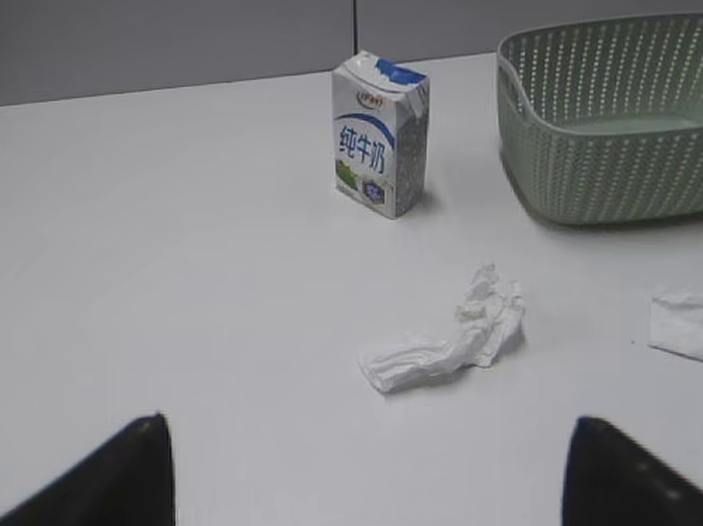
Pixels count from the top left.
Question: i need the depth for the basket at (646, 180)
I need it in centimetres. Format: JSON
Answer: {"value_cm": 46.9}

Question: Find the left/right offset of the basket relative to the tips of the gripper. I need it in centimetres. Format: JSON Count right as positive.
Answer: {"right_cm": 19.4}

